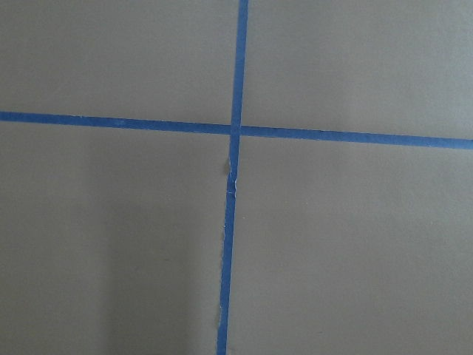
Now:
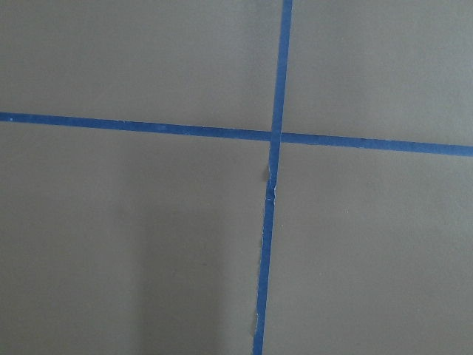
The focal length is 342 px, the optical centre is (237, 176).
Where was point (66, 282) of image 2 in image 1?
[24, 282]
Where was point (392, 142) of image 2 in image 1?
[348, 133]
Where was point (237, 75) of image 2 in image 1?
[196, 69]
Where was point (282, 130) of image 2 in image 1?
[242, 123]
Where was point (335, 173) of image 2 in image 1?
[294, 165]
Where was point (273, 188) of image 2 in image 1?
[234, 181]
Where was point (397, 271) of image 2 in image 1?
[355, 259]
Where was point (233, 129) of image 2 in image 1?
[192, 123]
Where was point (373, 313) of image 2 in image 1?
[334, 301]
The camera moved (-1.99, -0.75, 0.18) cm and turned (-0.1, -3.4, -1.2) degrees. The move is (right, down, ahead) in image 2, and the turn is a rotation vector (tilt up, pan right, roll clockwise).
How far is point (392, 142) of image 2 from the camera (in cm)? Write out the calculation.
In image 1: (348, 133)
Lens distortion: small
Corrected for the turn = (348, 133) rotated by (0.1, 3.4, 1.2) degrees = (372, 134)
Disparity in x = 372 - 392 = -20 px
Pixels from centre = 372 - 237 = 135 px
Depth = (focal length * move right - pixels from centre * move ahead) / disparity = (342 * (-1.99) - 135 * 0.18) / (-20) = (-680.58 - 24.3) / (-20) = -704.88 / (-20) = 35.2 cm
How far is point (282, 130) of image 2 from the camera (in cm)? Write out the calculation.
In image 1: (242, 123)
Lens distortion: small
Corrected for the turn = (242, 123) rotated by (0.1, 3.4, 1.2) degrees = (263, 123)
Disparity in x = 263 - 282 = -19 px
Pixels from centre = 263 - 237 = 26 px
Depth = (focal length * move right - pixels from centre * move ahead) / disparity = (342 * (-1.99) - 26 * 0.18) / (-19) = (-680.58 - 4.68) / (-19) = -685.26 / (-19) = 36.1 cm
